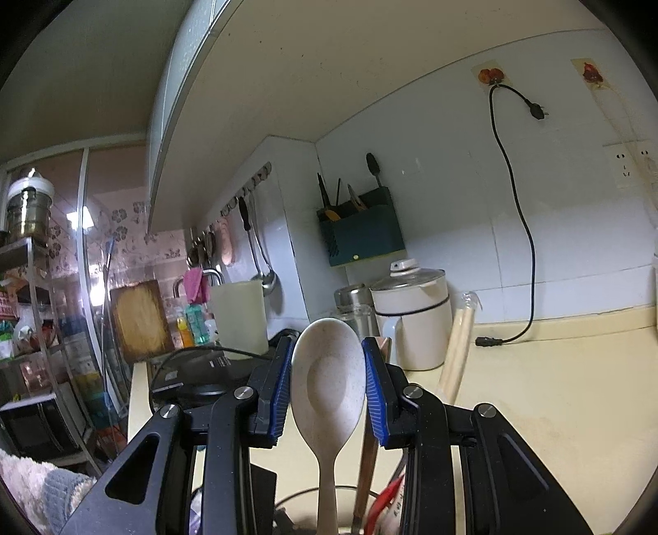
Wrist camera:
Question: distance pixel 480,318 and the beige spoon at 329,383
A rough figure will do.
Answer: 53 cm

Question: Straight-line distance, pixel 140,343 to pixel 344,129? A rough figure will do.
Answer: 137 cm

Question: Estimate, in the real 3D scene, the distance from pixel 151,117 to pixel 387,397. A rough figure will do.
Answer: 143 cm

